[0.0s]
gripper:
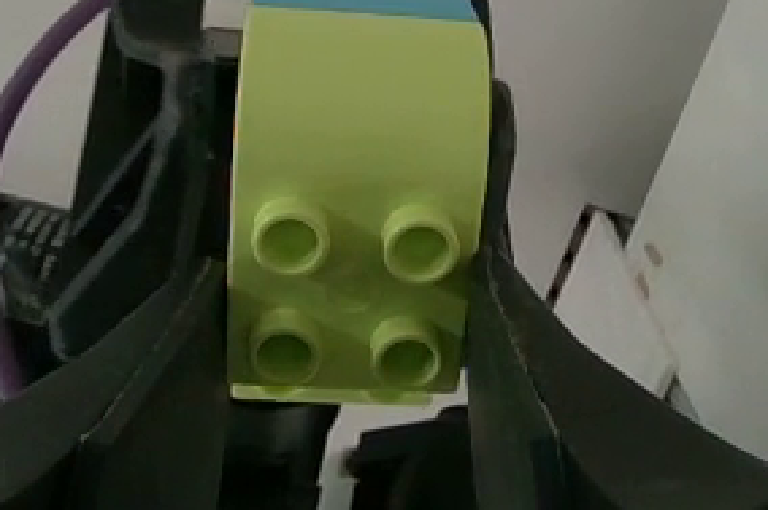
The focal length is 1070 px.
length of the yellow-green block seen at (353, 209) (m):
0.050
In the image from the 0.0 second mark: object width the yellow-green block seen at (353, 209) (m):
0.031
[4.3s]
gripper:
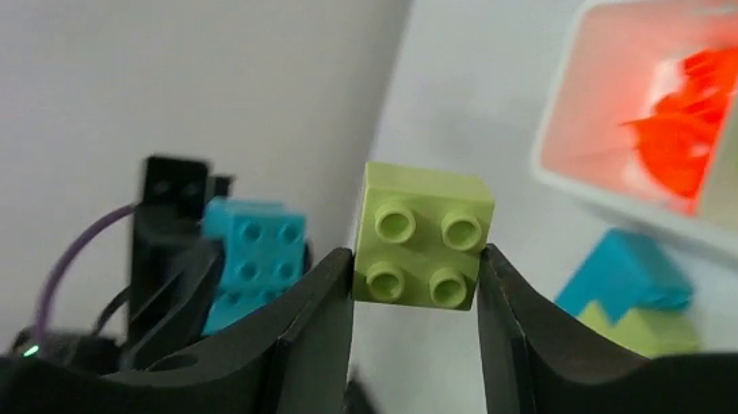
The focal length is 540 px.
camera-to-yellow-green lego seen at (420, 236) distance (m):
0.129
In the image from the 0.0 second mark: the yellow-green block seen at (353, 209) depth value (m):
0.134
